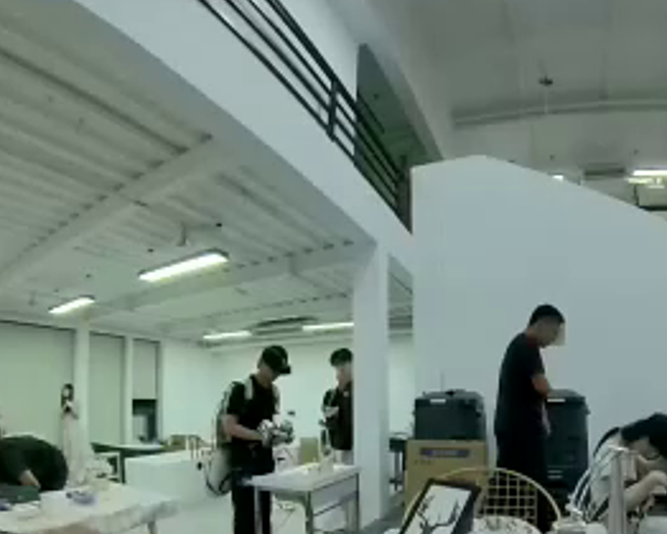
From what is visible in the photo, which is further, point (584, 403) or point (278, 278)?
point (278, 278)

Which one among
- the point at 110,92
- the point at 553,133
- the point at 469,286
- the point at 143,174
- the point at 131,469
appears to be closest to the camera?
the point at 110,92

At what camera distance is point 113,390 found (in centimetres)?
541.3

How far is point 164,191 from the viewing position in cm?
267.4

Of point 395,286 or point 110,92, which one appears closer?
point 110,92

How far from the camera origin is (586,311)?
9.591 feet

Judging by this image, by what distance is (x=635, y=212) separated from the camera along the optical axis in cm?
305.7

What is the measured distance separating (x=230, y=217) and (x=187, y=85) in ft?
5.790

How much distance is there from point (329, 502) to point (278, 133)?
2265 mm

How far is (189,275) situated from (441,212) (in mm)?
3093

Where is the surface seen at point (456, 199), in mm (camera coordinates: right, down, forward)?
(1222, -724, 3922)

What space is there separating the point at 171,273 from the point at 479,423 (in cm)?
312.5

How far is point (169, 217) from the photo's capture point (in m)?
3.403

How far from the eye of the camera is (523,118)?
17.306 ft

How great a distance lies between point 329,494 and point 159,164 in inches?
99.06

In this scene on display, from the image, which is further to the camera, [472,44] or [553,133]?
[553,133]

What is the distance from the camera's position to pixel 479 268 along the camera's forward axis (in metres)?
3.531

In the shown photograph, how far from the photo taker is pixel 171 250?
4058mm

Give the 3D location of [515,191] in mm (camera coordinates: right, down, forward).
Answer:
(1735, -814, 3653)

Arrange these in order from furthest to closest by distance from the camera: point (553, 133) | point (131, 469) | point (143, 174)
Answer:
point (553, 133), point (131, 469), point (143, 174)

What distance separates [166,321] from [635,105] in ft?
23.258

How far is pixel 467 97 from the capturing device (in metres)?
5.359

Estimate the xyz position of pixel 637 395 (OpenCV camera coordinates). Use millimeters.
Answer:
(2512, 906, 2459)
